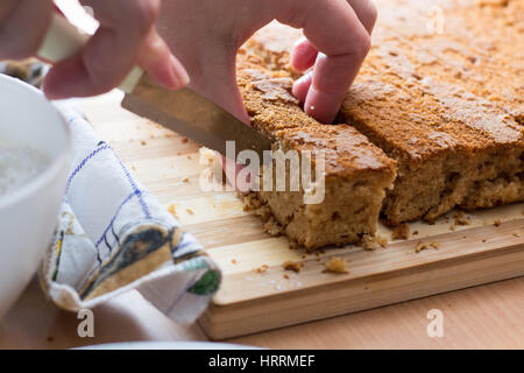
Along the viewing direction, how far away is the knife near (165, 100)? Around 68.0 cm.
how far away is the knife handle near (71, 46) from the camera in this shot That's 61.0 cm.
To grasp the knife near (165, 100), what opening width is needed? Looks like 2.3 cm.
